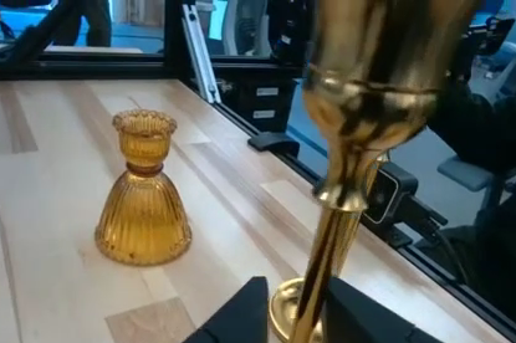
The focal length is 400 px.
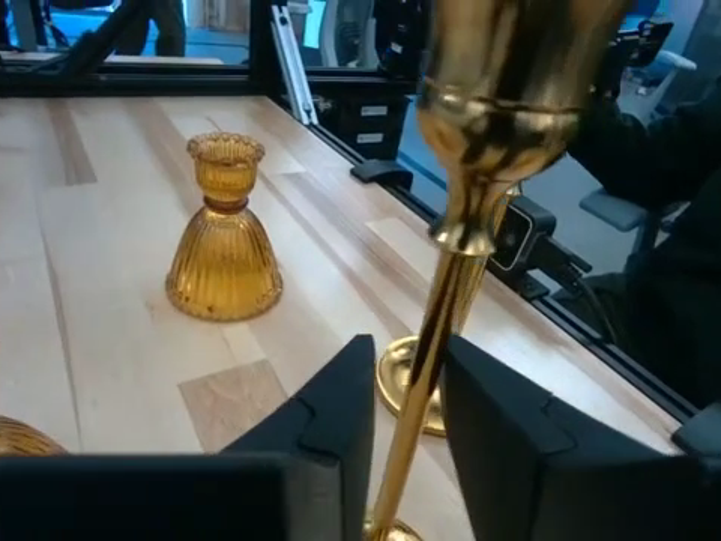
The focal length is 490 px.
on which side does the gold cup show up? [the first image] Right.
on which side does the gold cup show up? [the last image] Right.
